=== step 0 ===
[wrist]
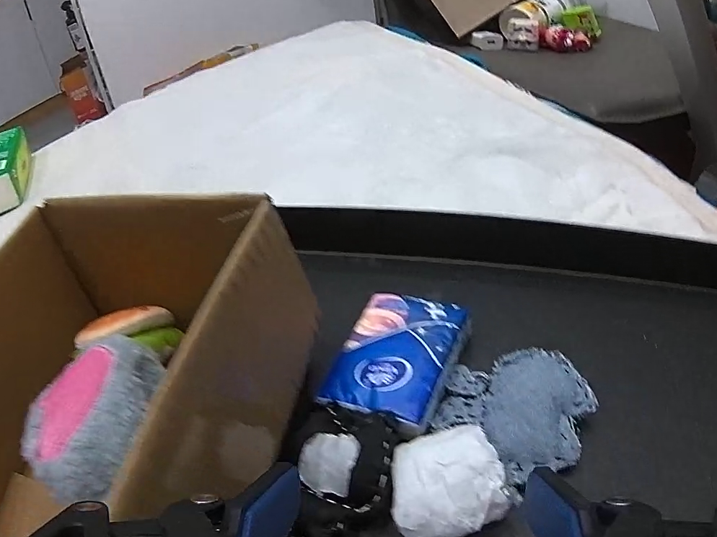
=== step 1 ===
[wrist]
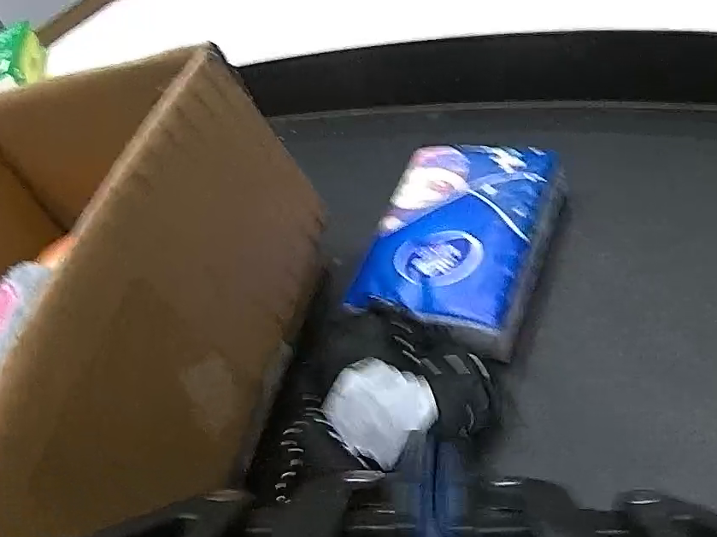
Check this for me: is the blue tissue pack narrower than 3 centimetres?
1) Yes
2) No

2

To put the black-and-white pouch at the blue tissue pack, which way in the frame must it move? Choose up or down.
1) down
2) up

2

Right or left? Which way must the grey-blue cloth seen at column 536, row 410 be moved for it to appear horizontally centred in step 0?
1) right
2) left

2

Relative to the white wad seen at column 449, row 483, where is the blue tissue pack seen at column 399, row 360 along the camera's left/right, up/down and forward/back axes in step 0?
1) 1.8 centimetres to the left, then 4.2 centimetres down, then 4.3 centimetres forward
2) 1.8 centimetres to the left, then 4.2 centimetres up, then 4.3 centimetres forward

2

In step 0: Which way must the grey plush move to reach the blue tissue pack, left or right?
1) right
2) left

1

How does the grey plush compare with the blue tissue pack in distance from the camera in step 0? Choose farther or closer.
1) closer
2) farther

1

